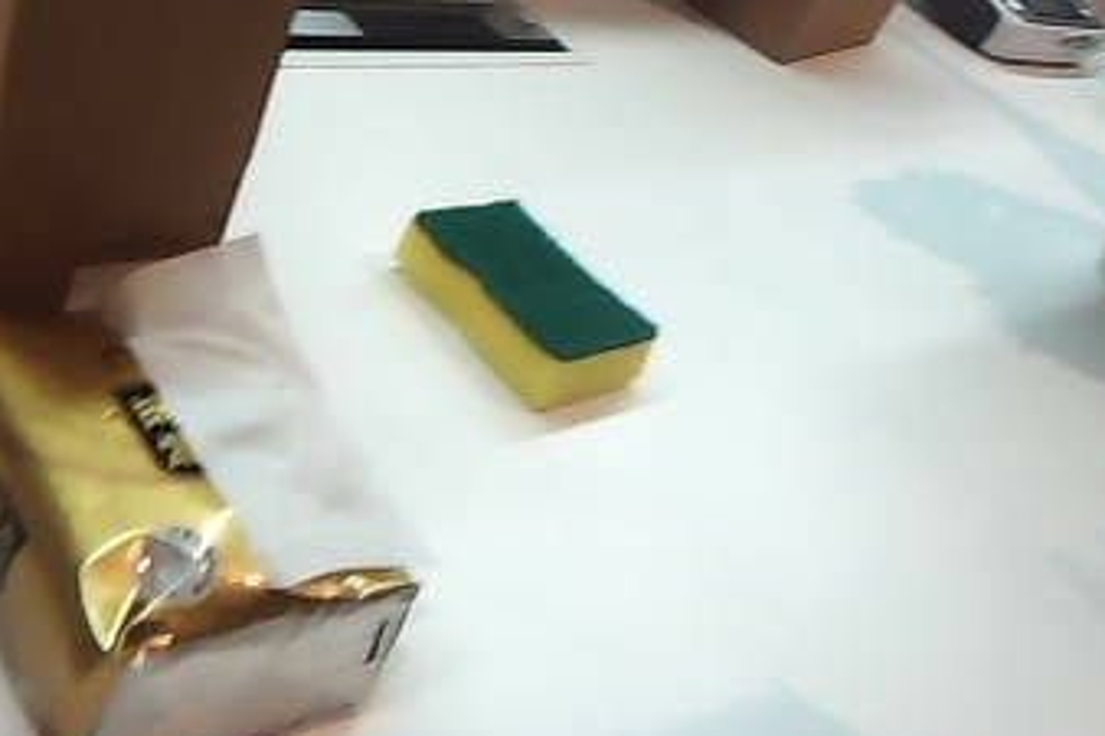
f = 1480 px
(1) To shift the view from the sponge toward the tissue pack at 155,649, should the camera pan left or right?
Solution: left
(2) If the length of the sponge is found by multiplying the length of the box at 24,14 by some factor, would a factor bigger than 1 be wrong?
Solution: yes
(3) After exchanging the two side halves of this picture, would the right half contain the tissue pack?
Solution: yes
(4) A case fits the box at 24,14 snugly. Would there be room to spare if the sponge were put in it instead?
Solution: yes
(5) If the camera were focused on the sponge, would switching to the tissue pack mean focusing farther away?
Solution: no
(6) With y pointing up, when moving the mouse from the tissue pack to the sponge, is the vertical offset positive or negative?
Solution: positive
